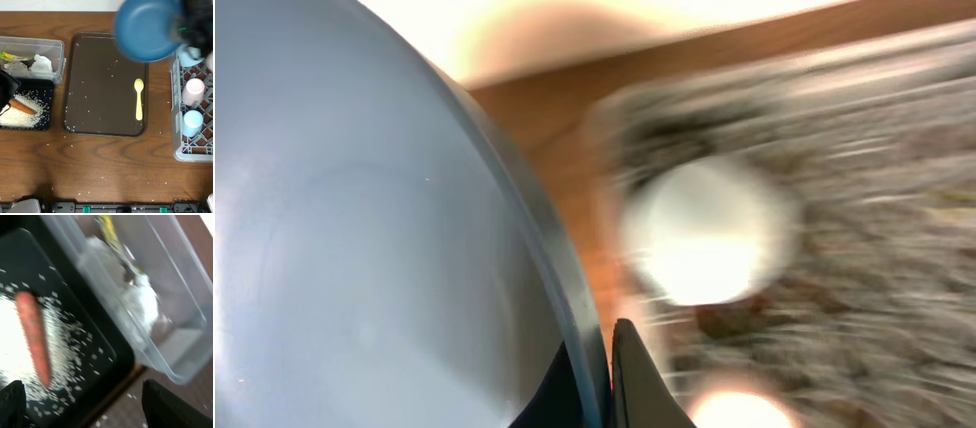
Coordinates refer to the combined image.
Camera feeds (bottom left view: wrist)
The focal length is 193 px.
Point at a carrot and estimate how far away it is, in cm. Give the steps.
Location: (33, 343)
Edges: (24, 291), (49, 383)
Apparent size = √((49 - 24)² + (383 - 291)²) = 95 px
True size ≈ 13.0 cm
Distance = focal length · true size / apparent size = 193 · 13.0 / 95 = 26.4 cm
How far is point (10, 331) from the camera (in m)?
0.262
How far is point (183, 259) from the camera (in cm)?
28.6
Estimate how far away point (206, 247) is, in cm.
40.4
